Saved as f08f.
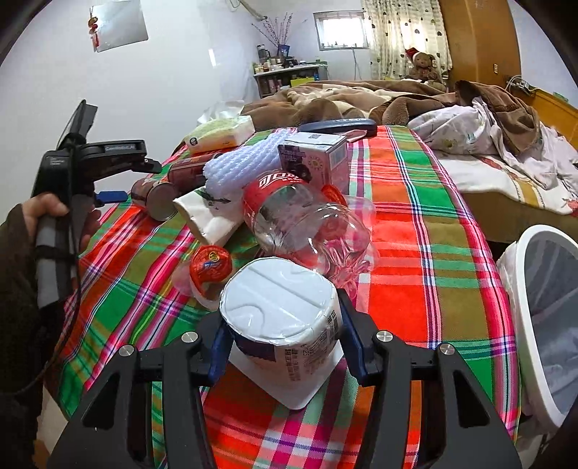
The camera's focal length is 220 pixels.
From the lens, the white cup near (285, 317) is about 8 cm away.
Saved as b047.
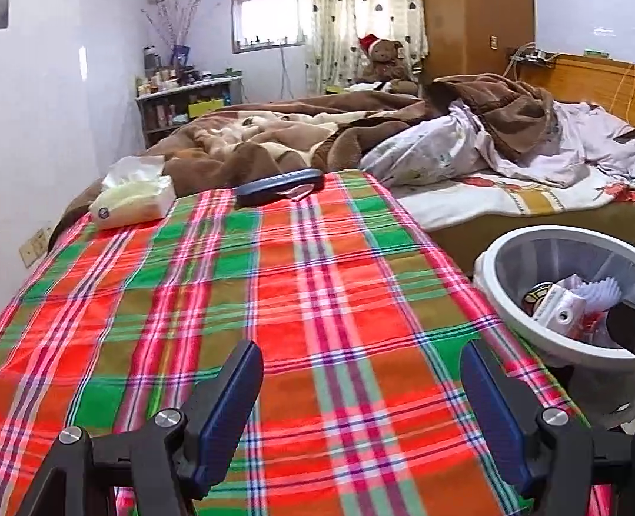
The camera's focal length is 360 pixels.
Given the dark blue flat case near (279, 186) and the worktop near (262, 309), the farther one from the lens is the dark blue flat case.
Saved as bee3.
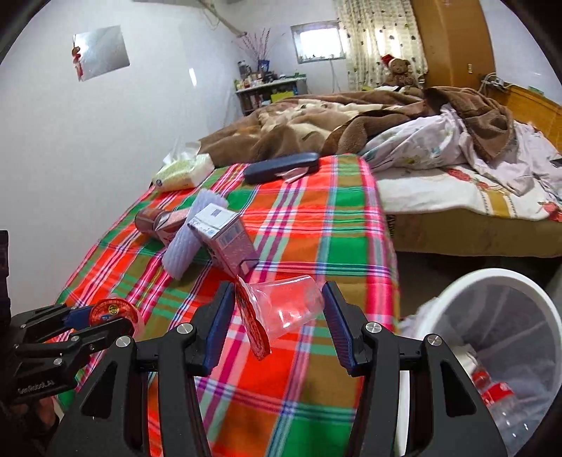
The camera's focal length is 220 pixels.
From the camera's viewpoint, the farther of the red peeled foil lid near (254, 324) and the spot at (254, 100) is the spot at (254, 100).
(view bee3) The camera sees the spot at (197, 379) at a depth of 15 cm.
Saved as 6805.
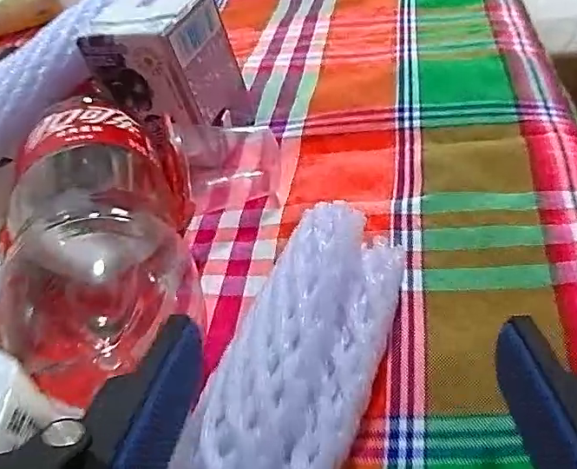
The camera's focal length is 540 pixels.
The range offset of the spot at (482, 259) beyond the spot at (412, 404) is 3 cm.
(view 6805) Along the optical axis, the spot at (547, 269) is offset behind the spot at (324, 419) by 4 cm.
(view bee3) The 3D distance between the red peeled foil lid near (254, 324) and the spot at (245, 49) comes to 290 cm.
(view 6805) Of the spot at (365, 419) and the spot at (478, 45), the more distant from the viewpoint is the spot at (478, 45).
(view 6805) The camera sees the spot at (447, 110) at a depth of 22 cm.
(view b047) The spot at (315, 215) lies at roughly 50 cm from the camera.
